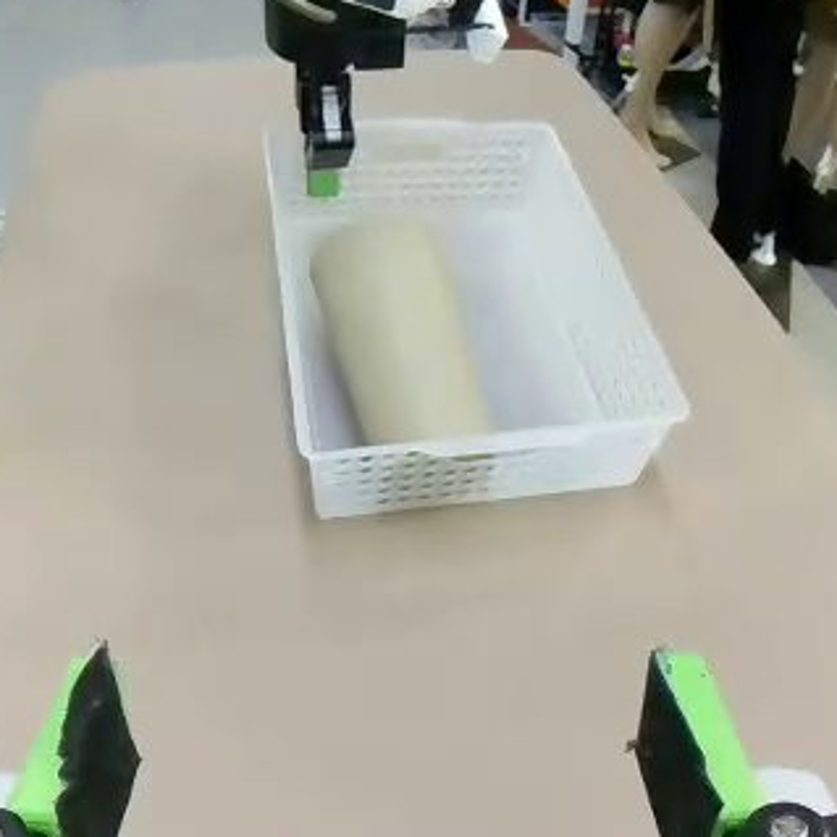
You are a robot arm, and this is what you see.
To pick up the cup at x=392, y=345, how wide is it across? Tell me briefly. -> Maybe 2.9in.
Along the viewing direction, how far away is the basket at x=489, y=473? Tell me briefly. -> Roughly 20.1in from the viewpoint.
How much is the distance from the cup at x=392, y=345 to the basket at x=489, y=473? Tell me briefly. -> Straight line: 3.4in.
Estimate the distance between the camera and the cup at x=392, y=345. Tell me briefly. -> Its depth is about 20.2in.
